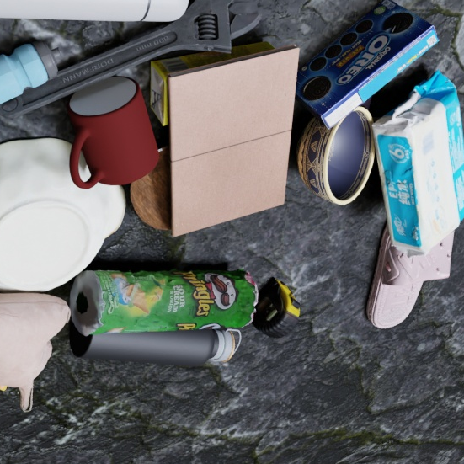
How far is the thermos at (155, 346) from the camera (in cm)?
95.3
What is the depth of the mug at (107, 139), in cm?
75.4
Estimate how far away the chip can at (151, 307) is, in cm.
89.3
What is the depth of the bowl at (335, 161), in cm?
88.8
